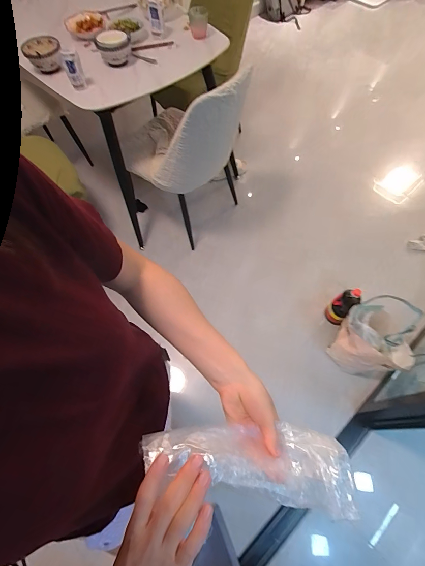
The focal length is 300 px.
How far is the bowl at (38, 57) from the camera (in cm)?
112.9
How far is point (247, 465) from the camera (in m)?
0.337
